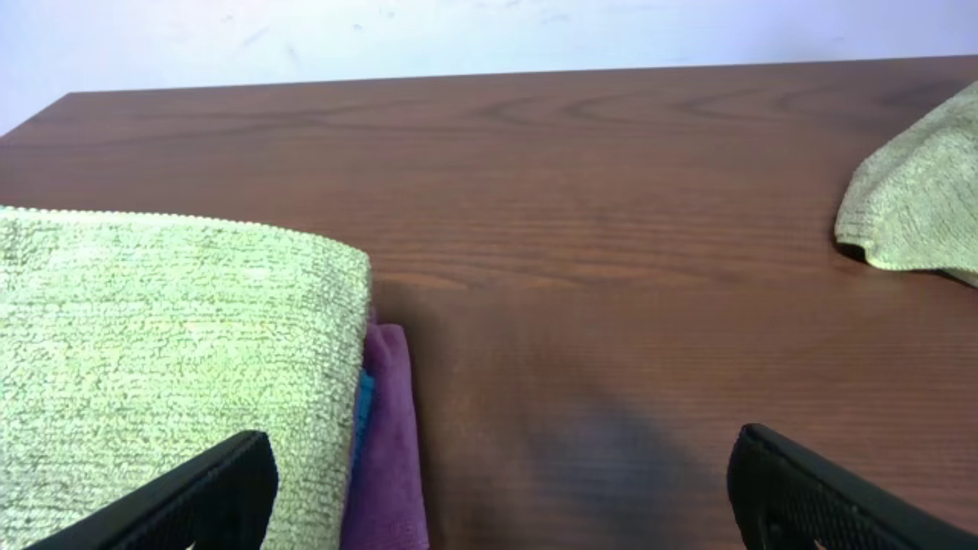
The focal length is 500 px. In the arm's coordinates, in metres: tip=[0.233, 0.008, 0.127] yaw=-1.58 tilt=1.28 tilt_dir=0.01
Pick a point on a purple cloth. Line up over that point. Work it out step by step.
Purple cloth: pixel (385, 526)
Going straight down, the gripper lands: below the image
Offset right in the image ≈ -0.046 m
Offset up in the image ≈ 0.030 m
Image right, in the arm's axes = (cos(yaw), sin(yaw)) = (cos(-1.58), sin(-1.58)) = (-0.009, -1.000)
Image up, in the arm's axes = (-sin(yaw), cos(yaw)) = (1.000, -0.009)
Move = offset right × image right + offset up × image up = -0.046 × (-0.009, -1.000) + 0.030 × (1.000, -0.009) = (0.030, 0.046) m
New position = tip + move = (0.233, 0.008) + (0.030, 0.046) = (0.263, 0.054) m
Length of the move = √(0.030² + 0.046²) = 0.055 m
Lined up before the move (within 0.02 m)? 0.055 ≥ 0.02, so no
